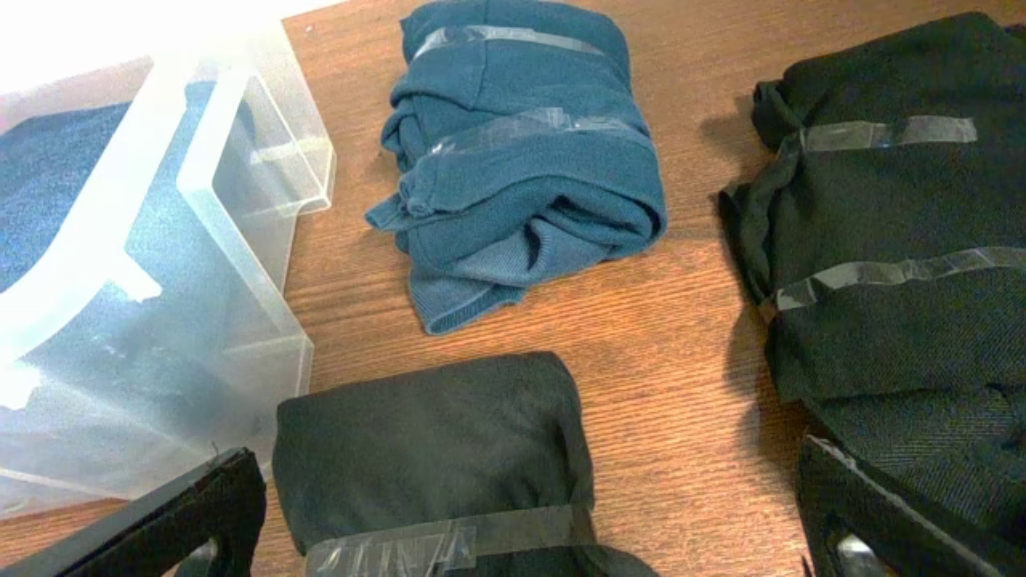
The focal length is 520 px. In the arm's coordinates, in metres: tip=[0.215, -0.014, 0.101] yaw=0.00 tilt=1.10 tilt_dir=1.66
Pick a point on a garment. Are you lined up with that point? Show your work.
Garment: pixel (443, 443)
Going straight down, the gripper lands at: (552, 561)
Gap right in the image ≈ -0.037 m
Gap up in the image ≈ 0.038 m
Image right, in the arm's axes = (cos(yaw), sin(yaw)) = (cos(0.00), sin(0.00)) = (1.000, 0.000)
Image up, in the arm's axes = (-sin(yaw), cos(yaw)) = (0.000, 1.000)
Move = gap right × image right + gap up × image up = -0.037 × (1.000, 0.000) + 0.038 × (0.000, 1.000) = (-0.037, 0.038) m
New position = tip + move = (0.215, -0.014) + (-0.037, 0.038) = (0.178, 0.024) m
Distance to move = √((-0.037)² + 0.038²) = 0.053 m
Lined up (within 0.02 m)? 0.053 ≥ 0.02, so no
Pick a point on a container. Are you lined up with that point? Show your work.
Container: pixel (101, 231)
Going straight down, the gripper lands at: (552, 561)
Gap right in the image ≈ -0.101 m
Gap up in the image ≈ 0.058 m
Image right, in the arm's axes = (cos(yaw), sin(yaw)) = (cos(0.00), sin(0.00)) = (1.000, 0.000)
Image up, in the arm's axes = (-sin(yaw), cos(yaw)) = (0.000, 1.000)
Move = gap right × image right + gap up × image up = -0.101 × (1.000, 0.000) + 0.058 × (0.000, 1.000) = (-0.101, 0.058) m
New position = tip + move = (0.215, -0.014) + (-0.101, 0.058) = (0.114, 0.044) m
Distance to move = √((-0.101)² + 0.058²) = 0.116 m
Lined up (within 0.02 m)? 0.116 ≥ 0.02, so no
